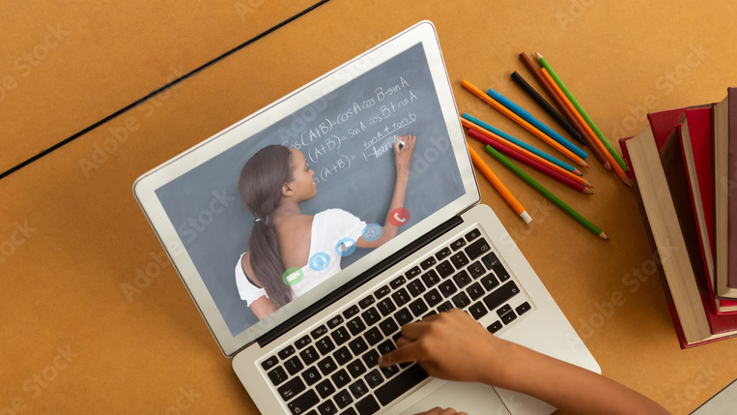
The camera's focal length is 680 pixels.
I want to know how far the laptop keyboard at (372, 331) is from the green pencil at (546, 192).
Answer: 0.216 m.
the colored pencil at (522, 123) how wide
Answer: 0.007 m.
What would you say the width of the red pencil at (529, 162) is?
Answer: 0.007 m.
